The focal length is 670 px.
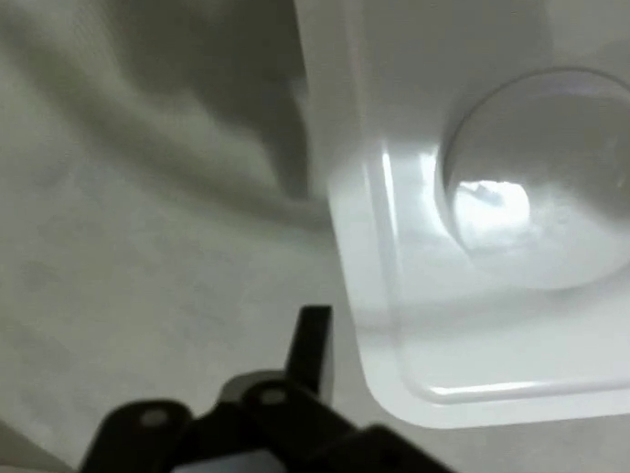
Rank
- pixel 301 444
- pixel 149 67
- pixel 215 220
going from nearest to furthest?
pixel 301 444 < pixel 149 67 < pixel 215 220

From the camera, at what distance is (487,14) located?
5.37 inches

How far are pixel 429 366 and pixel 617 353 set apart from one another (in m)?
0.052

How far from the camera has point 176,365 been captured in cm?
24.1

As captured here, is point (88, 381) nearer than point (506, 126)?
No

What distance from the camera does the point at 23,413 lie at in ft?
0.857

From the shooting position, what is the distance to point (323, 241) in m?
0.208

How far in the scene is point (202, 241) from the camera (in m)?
0.214

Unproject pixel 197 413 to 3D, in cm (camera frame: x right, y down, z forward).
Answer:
(-4.2, 6.5, 25.1)

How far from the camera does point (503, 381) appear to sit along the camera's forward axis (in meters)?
0.186

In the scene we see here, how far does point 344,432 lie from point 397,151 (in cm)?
7.3

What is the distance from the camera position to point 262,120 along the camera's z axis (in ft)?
0.623

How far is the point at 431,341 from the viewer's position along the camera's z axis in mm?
179

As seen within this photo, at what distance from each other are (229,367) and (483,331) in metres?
0.100

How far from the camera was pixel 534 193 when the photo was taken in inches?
5.75

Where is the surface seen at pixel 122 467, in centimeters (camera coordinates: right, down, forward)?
(-2.7, 3.3, 9.8)

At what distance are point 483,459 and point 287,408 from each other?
16.3 cm

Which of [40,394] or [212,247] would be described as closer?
[212,247]

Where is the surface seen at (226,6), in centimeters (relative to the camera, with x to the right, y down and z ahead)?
(-2.2, -5.8, 17.6)

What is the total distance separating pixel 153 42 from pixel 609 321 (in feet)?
0.462

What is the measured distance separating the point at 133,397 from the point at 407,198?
0.474ft

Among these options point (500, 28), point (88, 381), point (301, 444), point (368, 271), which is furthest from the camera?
point (88, 381)

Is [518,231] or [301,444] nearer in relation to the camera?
[301,444]
